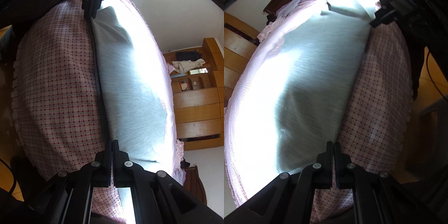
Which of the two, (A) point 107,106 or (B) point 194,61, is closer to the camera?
(A) point 107,106

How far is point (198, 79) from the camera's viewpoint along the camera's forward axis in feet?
7.341

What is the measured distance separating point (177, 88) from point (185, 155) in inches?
69.58

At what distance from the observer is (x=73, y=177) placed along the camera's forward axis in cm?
7.0

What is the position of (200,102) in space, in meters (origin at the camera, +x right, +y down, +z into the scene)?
(2.268, -0.266, 1.997)

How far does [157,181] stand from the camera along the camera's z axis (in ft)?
0.206

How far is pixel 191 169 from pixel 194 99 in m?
1.709

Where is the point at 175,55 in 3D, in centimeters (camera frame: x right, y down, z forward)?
(186.9, -167.9, 237.1)

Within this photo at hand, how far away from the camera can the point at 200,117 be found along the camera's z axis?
2.004 meters

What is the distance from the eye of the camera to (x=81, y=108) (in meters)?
0.139

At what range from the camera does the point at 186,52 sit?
2.147m

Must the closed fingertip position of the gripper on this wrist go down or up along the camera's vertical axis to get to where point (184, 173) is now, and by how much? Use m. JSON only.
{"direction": "down", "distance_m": 0.976}

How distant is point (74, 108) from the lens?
5.32 inches

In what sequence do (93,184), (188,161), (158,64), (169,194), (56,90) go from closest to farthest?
1. (169,194)
2. (93,184)
3. (56,90)
4. (158,64)
5. (188,161)

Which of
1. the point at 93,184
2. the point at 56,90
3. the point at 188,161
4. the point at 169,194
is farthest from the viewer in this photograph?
the point at 188,161

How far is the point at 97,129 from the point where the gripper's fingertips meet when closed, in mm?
35

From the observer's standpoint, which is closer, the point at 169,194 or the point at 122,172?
the point at 169,194

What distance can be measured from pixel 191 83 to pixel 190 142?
5.286 feet

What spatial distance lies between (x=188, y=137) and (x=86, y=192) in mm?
2956

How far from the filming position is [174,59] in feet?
8.160

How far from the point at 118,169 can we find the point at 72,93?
0.353 feet

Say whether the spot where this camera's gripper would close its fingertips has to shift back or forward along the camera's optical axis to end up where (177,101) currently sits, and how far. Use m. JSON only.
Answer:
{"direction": "forward", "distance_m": 2.252}

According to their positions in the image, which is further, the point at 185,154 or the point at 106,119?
the point at 185,154

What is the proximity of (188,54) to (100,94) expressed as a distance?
336.8 centimetres

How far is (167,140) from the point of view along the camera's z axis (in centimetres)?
53.1

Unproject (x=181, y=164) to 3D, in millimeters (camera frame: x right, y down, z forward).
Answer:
(1245, 905, 1411)

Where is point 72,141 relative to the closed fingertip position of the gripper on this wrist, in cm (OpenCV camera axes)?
(-5.4, -0.3, 0.4)
